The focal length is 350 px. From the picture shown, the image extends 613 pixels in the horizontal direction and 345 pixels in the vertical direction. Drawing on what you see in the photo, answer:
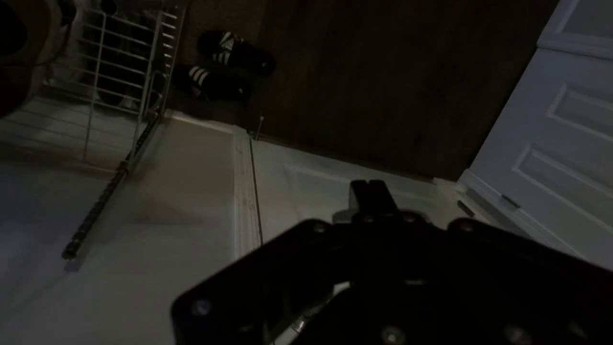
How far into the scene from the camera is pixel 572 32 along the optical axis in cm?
139.5

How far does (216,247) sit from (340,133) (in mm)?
924

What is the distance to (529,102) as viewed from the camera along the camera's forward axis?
1.514 meters

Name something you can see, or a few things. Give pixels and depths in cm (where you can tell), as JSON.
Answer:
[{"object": "wire rack", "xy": [97, 63]}, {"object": "dark floor", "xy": [383, 72], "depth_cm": 145.2}]

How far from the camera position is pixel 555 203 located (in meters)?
1.310

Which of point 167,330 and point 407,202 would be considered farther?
point 407,202

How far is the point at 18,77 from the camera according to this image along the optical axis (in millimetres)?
641

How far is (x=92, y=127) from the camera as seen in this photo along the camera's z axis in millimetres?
1033

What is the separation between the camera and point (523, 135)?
4.933 feet

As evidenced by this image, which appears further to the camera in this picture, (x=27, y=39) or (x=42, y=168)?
(x=42, y=168)

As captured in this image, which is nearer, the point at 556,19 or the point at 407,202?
the point at 407,202

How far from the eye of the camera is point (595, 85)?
1272mm

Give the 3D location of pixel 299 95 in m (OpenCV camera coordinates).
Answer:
(-0.035, -0.320, 1.427)

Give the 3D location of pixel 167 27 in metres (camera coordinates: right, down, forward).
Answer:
(-0.448, -0.467, 1.122)

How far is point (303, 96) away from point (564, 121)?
101.4cm

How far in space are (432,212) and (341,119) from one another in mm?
533

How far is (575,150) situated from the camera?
128.5cm

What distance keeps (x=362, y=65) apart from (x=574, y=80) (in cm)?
80.9
